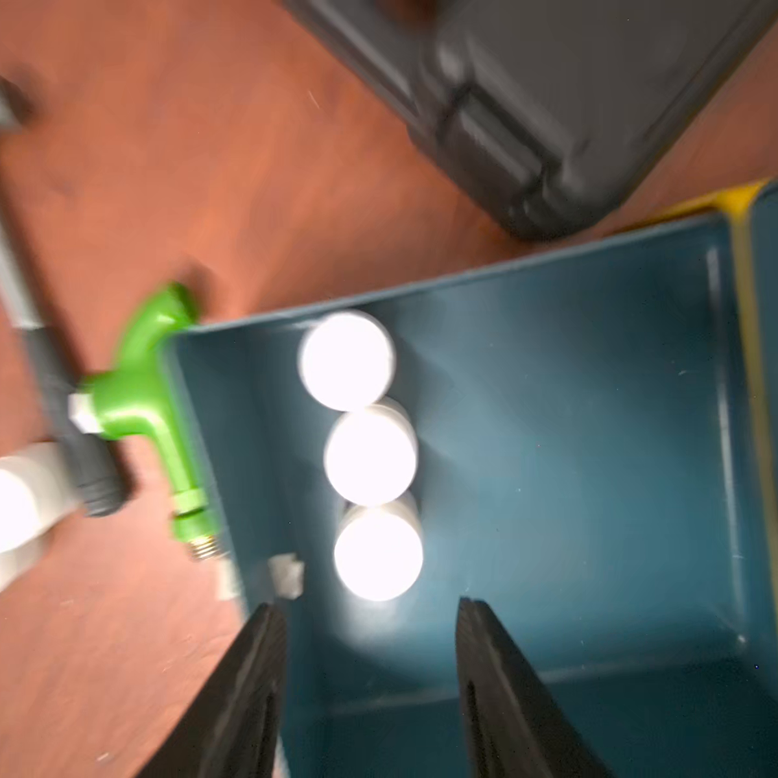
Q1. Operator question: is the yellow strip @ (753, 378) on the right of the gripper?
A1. Yes.

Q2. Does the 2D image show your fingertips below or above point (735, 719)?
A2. Above.

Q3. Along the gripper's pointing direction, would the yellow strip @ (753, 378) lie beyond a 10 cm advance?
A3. No.

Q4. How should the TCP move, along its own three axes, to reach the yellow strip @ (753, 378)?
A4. Right 9.7 cm, up 3.8 cm, forward 4.1 cm.

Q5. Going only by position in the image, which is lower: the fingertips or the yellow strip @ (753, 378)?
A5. The fingertips.

